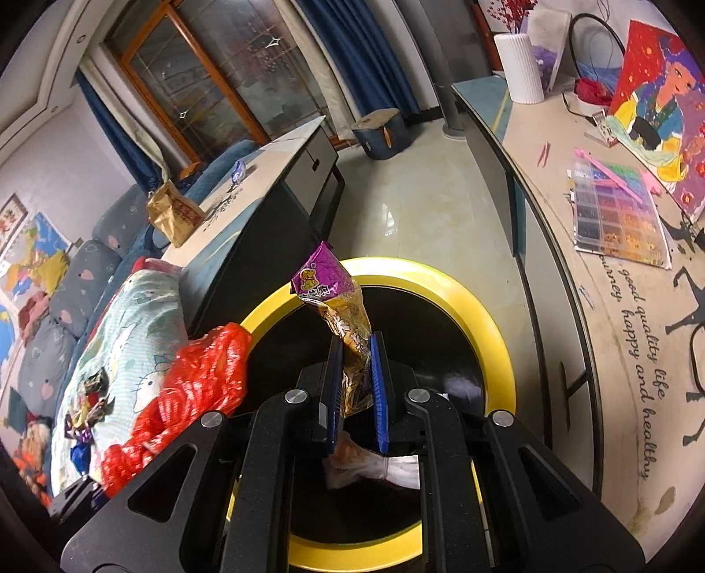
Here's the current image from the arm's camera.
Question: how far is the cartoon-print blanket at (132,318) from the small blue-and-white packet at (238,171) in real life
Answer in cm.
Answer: 95.0 cm

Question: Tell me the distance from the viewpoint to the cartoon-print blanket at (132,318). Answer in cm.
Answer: 32.9 cm

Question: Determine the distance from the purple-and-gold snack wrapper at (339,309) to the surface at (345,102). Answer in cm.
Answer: 186.3 cm

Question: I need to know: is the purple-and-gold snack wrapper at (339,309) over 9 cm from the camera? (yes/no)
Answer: Yes

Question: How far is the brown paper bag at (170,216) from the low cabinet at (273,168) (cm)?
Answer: 46.9 cm

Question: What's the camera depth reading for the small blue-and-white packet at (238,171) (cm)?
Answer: 108.3 cm

